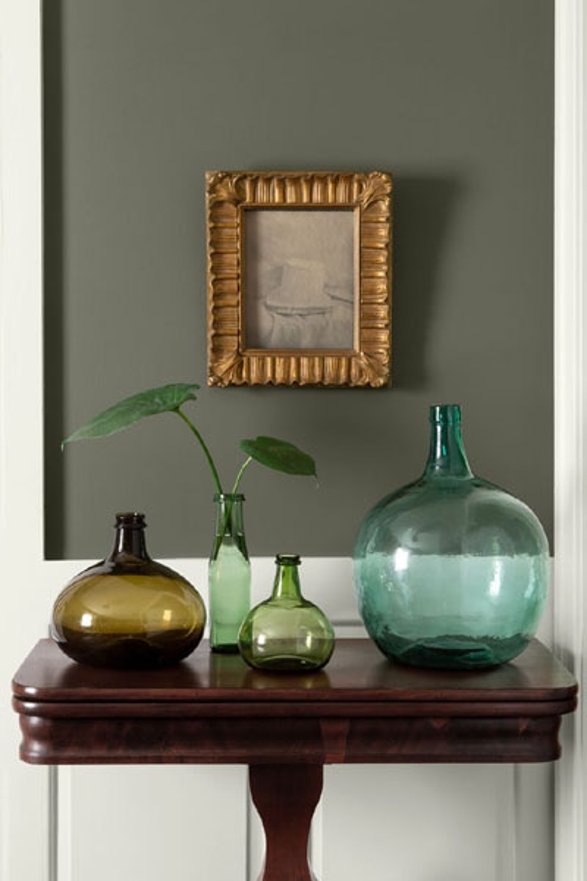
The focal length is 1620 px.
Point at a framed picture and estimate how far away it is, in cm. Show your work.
Position in the image: (298, 278)
Endpoints: (295, 172), (301, 383)
Apparent span = sqrt((301 - 295)^2 + (383 - 172)^2) = 211 px
Physical span ≈ 37.5 cm
Depth = focal length * physical span / apparent span = 1620 * 37.5 / 211 = 287.9 cm
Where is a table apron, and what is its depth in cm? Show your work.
Position in the image: (283, 740)
Endpoints: (24, 740), (556, 736)
Apparent span = sqrt((556 - 24)^2 + (740 - 736)^2) = 532 px
Physical span ≈ 81.1 cm
Depth = focal length * physical span / apparent span = 1620 * 81.1 / 532 = 247.0 cm
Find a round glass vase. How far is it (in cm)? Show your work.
Position in the image: (451, 563)
Endpoints: (442, 407), (457, 665)
Apparent span = sqrt((457 - 442)^2 + (665 - 407)^2) = 258 px
Physical span ≈ 41.1 cm
Depth = focal length * physical span / apparent span = 1620 * 41.1 / 258 = 258.1 cm
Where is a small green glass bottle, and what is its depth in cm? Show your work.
Position in the image: (286, 626)
Endpoints: (286, 554), (286, 670)
Apparent span = 670 - 554 = 116 px
Physical span ≈ 18.1 cm
Depth = focal length * physical span / apparent span = 1620 * 18.1 / 116 = 252.8 cm
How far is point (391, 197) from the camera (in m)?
2.862
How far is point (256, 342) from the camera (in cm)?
287.3
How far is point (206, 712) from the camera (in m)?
2.435
